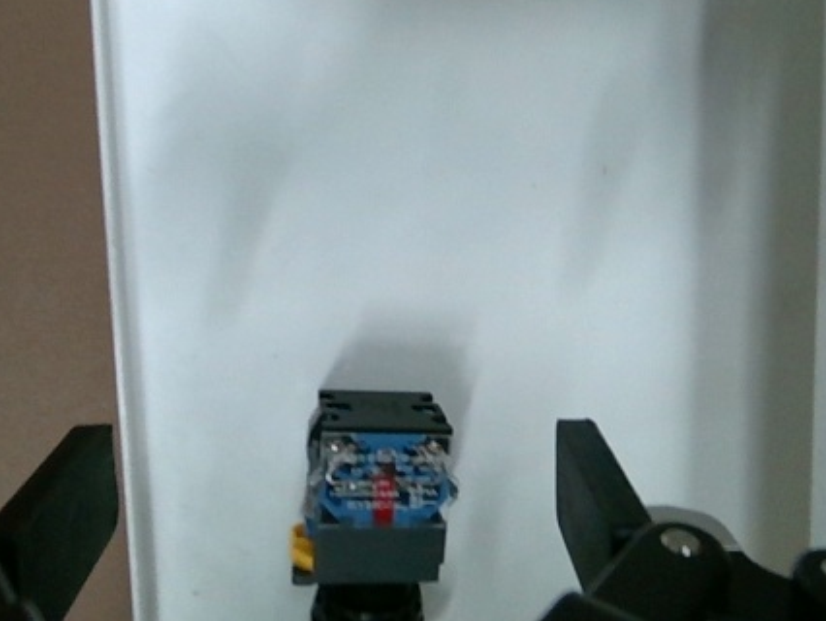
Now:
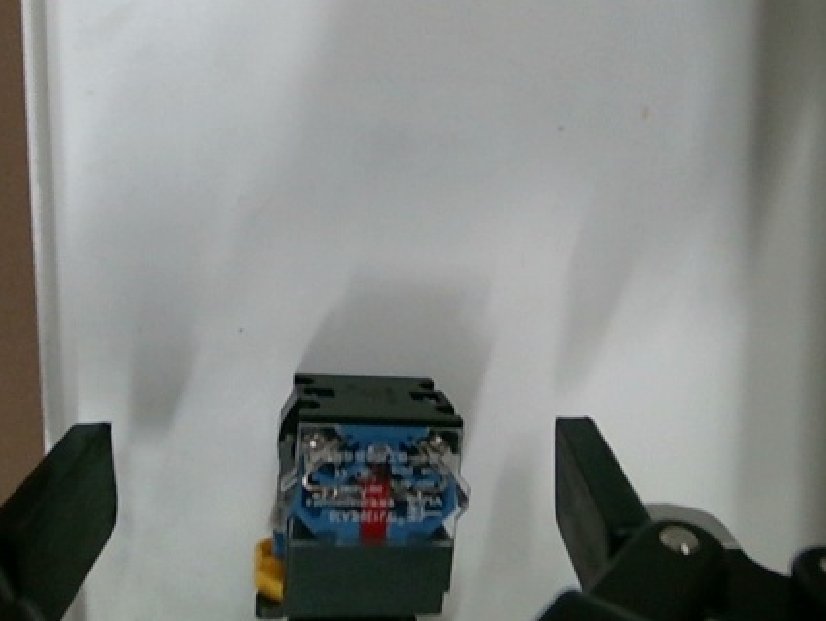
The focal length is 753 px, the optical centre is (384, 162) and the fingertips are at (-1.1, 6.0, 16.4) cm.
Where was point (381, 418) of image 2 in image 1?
[388, 427]
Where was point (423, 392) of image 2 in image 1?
[423, 405]
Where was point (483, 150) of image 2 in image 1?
[470, 205]
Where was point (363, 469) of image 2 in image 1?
[374, 467]
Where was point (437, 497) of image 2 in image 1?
[433, 489]
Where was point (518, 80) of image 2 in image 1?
[498, 147]
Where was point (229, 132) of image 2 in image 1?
[262, 197]
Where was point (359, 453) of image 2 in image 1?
[370, 455]
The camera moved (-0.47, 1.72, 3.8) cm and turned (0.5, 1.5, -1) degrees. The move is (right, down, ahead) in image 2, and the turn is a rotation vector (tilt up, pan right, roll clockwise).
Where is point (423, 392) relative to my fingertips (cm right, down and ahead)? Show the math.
In image 1: (423, 405)
Lens distortion: small
Corrected for the turn = (423, 405) rotated by (-0.5, -1.5, 1) degrees = (399, 413)
Shift in x = 399 - 423 = -24 px
Pixels from centre = 399 - 384 = 15 px
Depth = (focal length × move right - pixels from centre × move ahead) / shift = (753 × (-0.47) - 15 × 3.8) / (-24) = (-353.91 - 57) / (-24) = -410.91 / (-24) = 17.1 cm
Right of the camera = (x - centre x) × depth / focal length = (423 - 384) × 17.1 / 753 = 0.9 cm
Down from the camera = (y - centre y) × depth / focal length = (392 - 162) × 17.1 / 753 = 5.2 cm
From the fingertips = (right, down, depth) - fingertips = (0.9, 5.2, 17.1) - (-1.1, 6.0, 16.4) = (2.0, -0.8, 0.7) cm
Would closing now pinch that exact spot? maybe
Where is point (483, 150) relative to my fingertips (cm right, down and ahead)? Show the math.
In image 1: (470, 205)
Lens distortion: small
Corrected for the turn = (470, 205) rotated by (-0.5, -1.5, 1) degrees = (449, 213)
Shift in y = 213 - 150 = 63 px
Pixels from centre = 213 - 162 = 51 px
Depth = (focal length × move down - pixels from centre × move ahead) / shift = (753 × 1.72 - 51 × 3.8) / 63 = (1295.16 - 193.8) / 63 = 1101.36 / 63 = 17.5 cm
Right of the camera = (x - centre x) × depth / focal length = (483 - 384) × 17.5 / 753 = 2.3 cm
Down from the camera = (y - centre y) × depth / focal length = (150 - 162) × 17.5 / 753 = -0.3 cm
From the fingertips = (right, down, depth) - fingertips = (2.3, -0.3, 17.5) - (-1.1, 6.0, 16.4) = (3.4, -6.3, 1.1) cm
Would closing now pinch that exact spot? no
